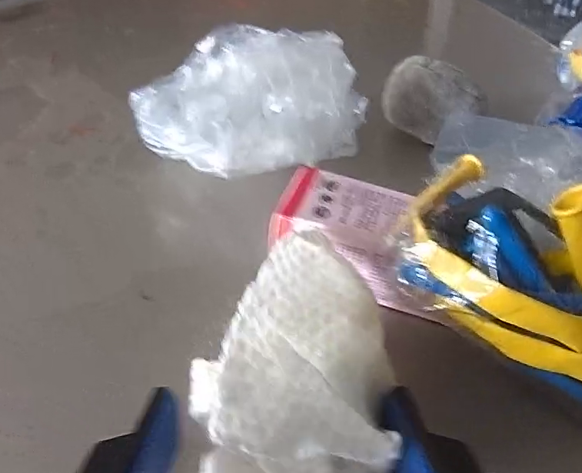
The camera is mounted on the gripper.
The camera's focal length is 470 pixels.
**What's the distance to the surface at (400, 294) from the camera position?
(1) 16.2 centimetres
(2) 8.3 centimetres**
1

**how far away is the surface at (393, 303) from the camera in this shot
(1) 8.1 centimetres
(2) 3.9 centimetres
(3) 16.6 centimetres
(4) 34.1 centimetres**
3

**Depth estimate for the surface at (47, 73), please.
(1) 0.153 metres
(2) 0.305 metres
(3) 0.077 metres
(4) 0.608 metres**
2

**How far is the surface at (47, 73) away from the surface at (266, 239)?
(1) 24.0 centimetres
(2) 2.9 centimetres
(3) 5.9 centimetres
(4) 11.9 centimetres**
1

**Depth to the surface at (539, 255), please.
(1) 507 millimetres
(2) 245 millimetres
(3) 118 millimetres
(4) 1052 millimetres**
3

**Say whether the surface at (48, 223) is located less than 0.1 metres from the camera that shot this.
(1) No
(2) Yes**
1

